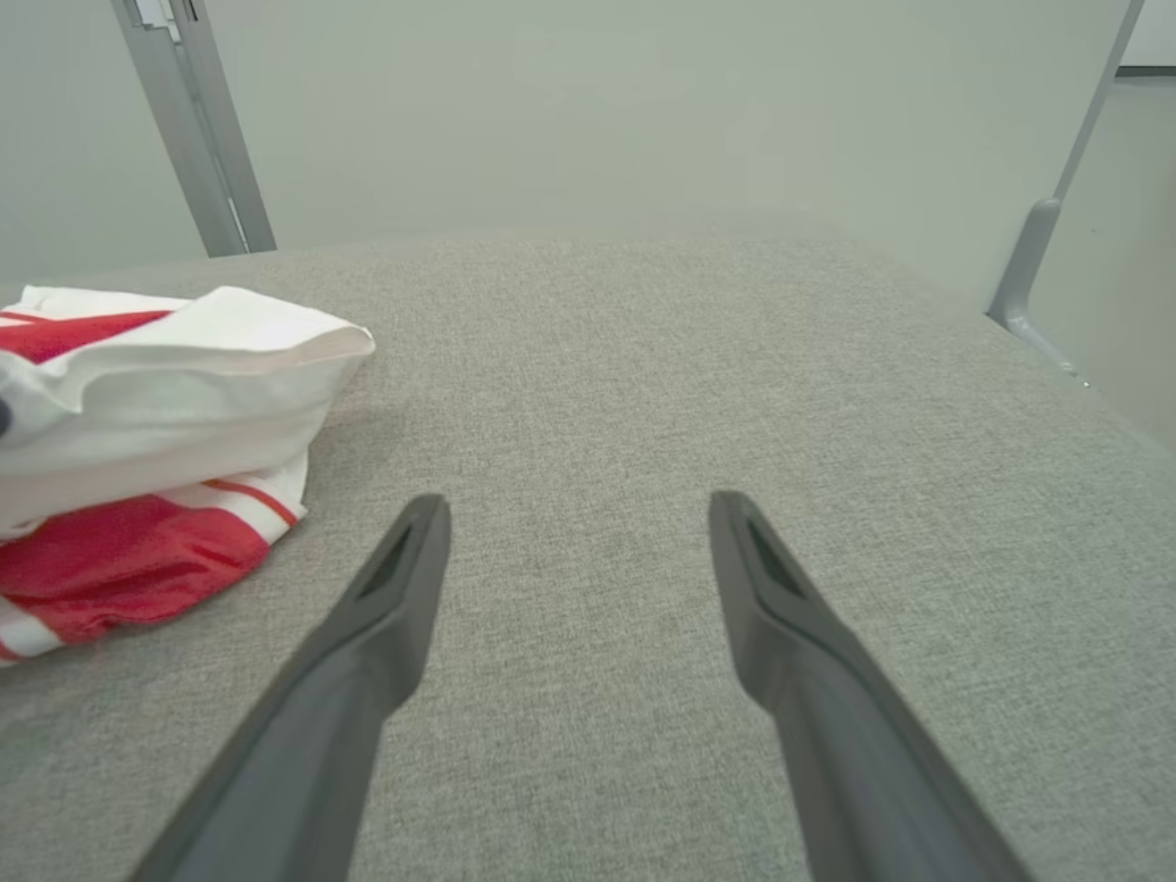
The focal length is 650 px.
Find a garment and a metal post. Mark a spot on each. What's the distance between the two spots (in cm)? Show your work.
Garment: at (146, 368), depth ≈ 17.1 cm
Metal post: at (194, 119), depth ≈ 61.7 cm
Gap in the image plane ≈ 38.8 cm
Depth gap = 61.7 − 17.1 = 44.6 cm
Total distance = √(gap in the image plane² + depth gap²) = √(38.8² + 44.6²) = 59.1 cm
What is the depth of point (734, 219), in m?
0.444
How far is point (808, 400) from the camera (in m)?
0.267
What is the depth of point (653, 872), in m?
0.145
